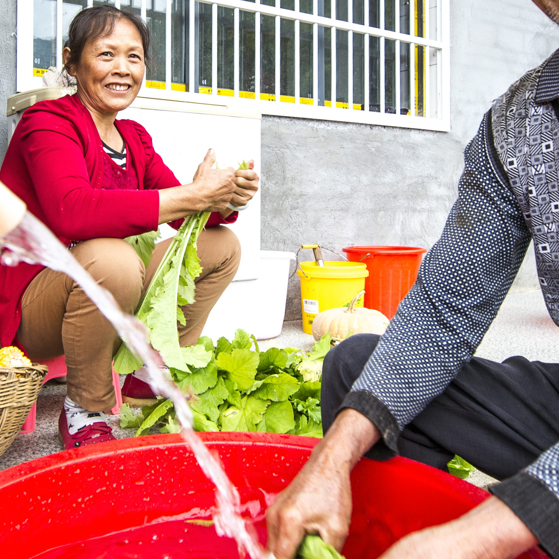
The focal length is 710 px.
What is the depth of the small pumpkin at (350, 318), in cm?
340.8
